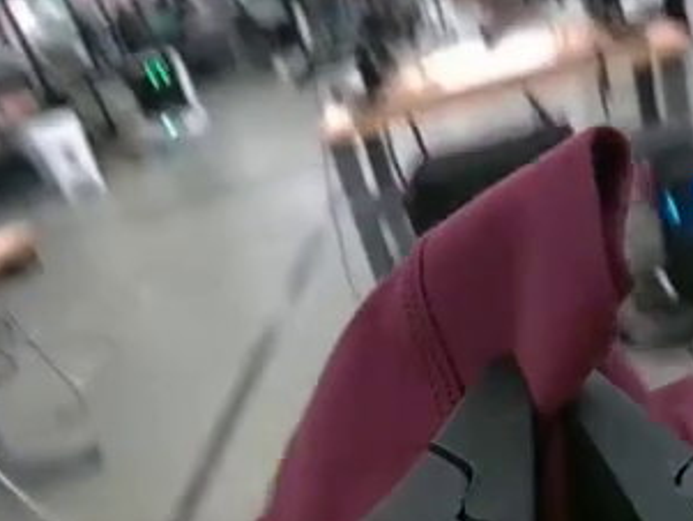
Straight-line distance, the maroon cloth near <521, 330> to pixel <362, 121>, in cm? Round it. Write numbers in words.

Two hundred thirty-six centimetres

Depth of the maroon cloth near <521, 330> from the viewer, in cm? Round it. Write numbers in words.

Ten centimetres

Depth check: which is nearer the camera, pixel <362, 121> or pixel <10, 74>?

Pixel <362, 121>

Q: distance between pixel <65, 139> and pixel <10, 74>, in cm? Round it. Write numbers in words.

Forty-seven centimetres

Pixel <102, 471> and pixel <155, 21>: which of them is farther from the lens?

Pixel <155, 21>

